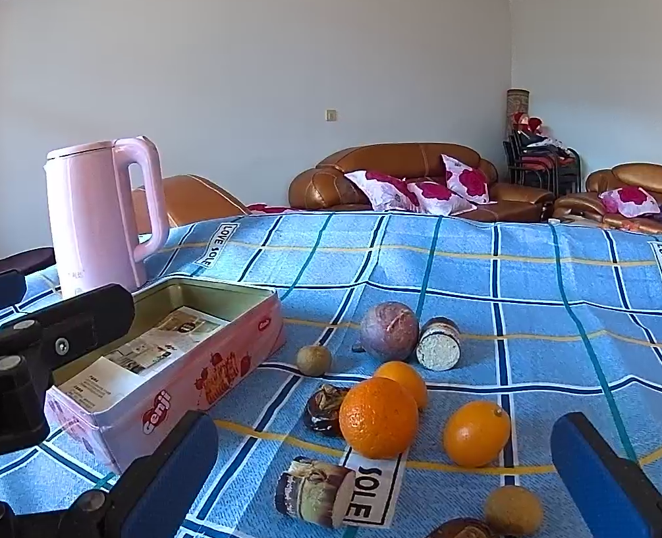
Operator: depth check: the point at x=203, y=171 beyond the point at x=452, y=453? Answer yes or no.
Robot: Yes.
Operator: Estimate how far from the lens the point at x=311, y=169 is. No need to be exact.
Robot: 280 cm.
Operator: From the point at x=452, y=453, how far is the point at x=291, y=530? No need to be exact.
Robot: 10 cm.
Operator: Judging from the image, how far is the point at x=203, y=171 from the point at x=311, y=169? No need to be exact.
Robot: 77 cm.
